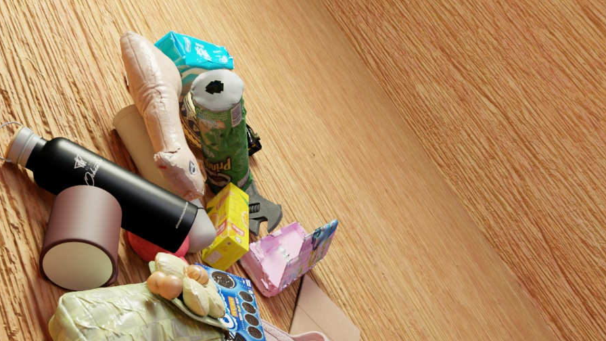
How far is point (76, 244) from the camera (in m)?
0.602
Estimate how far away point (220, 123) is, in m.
0.858
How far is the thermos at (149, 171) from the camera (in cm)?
84.6
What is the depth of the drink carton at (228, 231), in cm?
88.6
